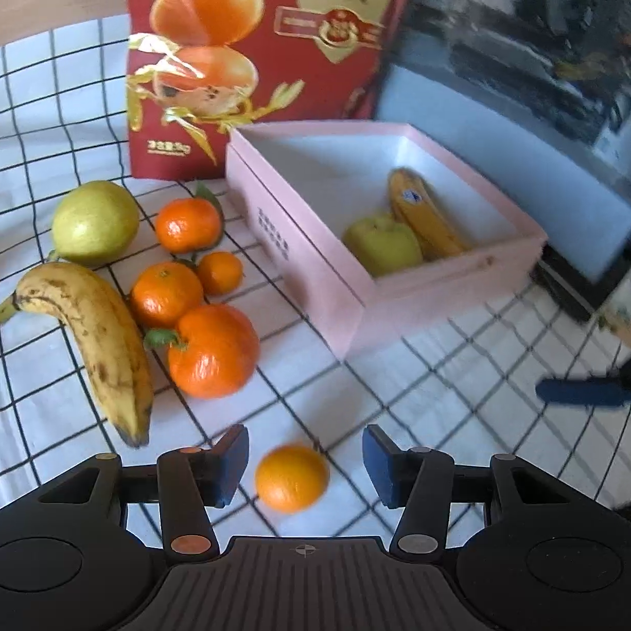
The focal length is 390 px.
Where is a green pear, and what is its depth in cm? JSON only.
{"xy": [383, 245], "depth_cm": 20.9}
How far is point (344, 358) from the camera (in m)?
0.230
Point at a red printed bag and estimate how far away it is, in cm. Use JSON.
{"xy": [251, 83], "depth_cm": 26.8}
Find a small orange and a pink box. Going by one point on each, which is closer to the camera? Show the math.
Small orange: pixel (291, 477), depth ≈ 15.8 cm
Pink box: pixel (303, 258), depth ≈ 23.2 cm
Compare the depths: 15.8 < 23.2
Closer to the camera: small orange
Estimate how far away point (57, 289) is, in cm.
19.4
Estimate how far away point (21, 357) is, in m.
0.196
